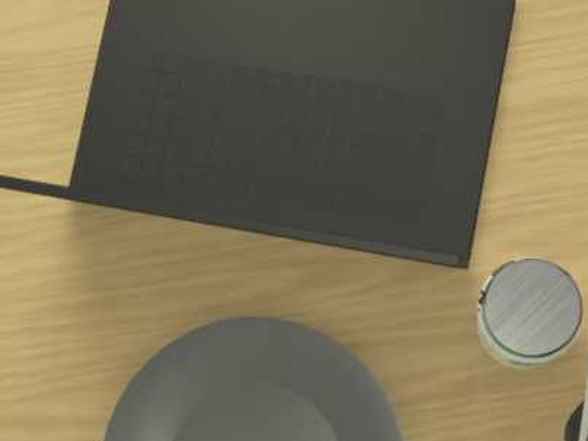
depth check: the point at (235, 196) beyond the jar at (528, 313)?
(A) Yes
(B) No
A
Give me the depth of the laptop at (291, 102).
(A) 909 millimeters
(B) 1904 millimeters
A
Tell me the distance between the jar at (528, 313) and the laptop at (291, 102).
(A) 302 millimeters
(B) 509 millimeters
A
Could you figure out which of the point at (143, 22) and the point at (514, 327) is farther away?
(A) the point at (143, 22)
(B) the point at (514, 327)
A
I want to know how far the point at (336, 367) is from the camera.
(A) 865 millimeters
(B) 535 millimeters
A
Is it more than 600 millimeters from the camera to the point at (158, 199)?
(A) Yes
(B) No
A
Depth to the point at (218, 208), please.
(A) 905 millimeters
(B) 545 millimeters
A
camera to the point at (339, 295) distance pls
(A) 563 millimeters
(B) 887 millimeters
B
